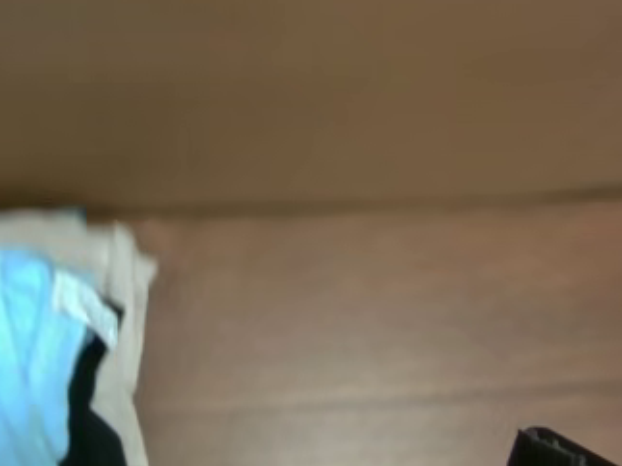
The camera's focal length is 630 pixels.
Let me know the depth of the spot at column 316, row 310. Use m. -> About 0.517 m.
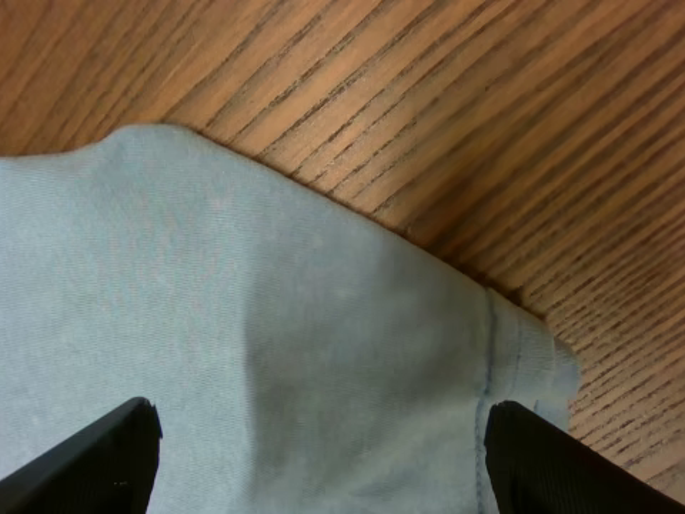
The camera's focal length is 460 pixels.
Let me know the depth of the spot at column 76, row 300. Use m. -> About 0.145 m.
